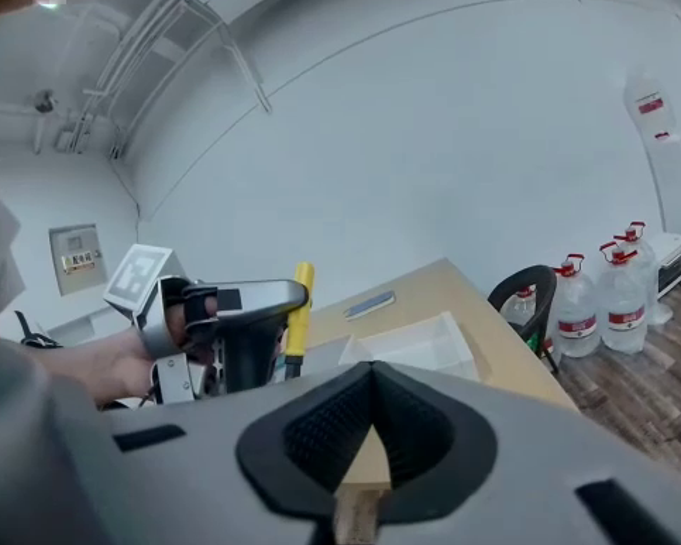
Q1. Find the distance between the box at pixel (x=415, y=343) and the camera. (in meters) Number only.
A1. 0.453

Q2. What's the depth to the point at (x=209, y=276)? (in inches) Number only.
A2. 63.4

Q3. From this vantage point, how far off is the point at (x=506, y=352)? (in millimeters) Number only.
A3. 289

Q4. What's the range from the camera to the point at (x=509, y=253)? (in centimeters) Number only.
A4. 92.0

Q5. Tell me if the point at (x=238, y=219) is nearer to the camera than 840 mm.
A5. no

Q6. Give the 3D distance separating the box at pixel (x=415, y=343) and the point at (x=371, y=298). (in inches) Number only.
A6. 21.7

